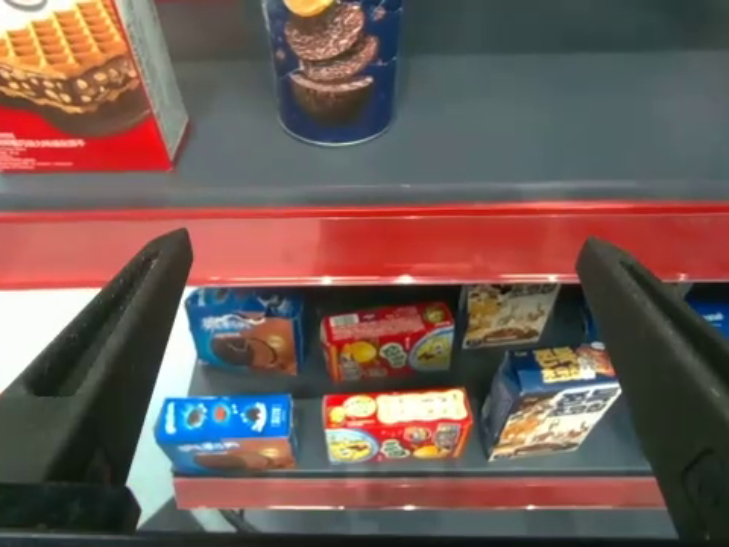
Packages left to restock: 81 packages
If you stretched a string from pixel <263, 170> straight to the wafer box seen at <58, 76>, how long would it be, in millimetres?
102 millimetres
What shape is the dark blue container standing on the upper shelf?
Cylindrical
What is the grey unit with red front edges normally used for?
Holding and displaying goods
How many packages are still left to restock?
81 packages
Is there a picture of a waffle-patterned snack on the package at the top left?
Yes, the package at the top left shows a waffle-patterned snack.
